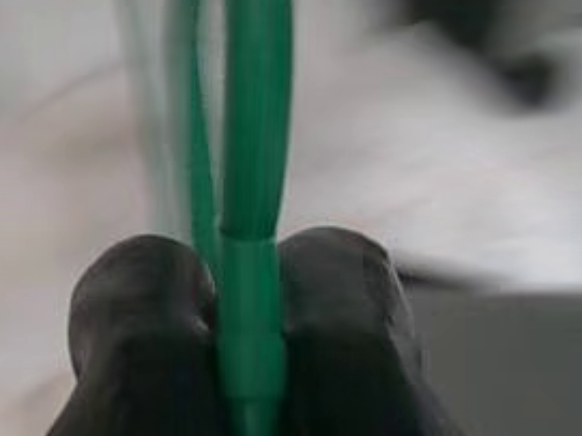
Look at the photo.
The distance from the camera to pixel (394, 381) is 71 millimeters.
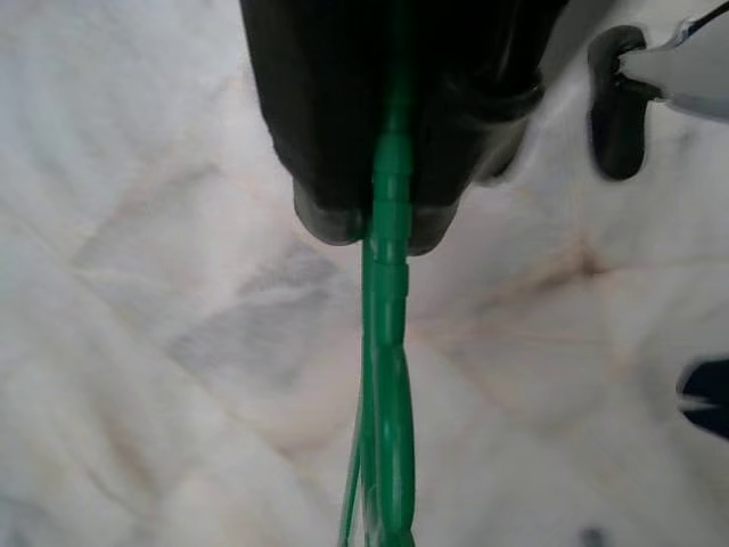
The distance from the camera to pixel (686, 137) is 586 millimeters.
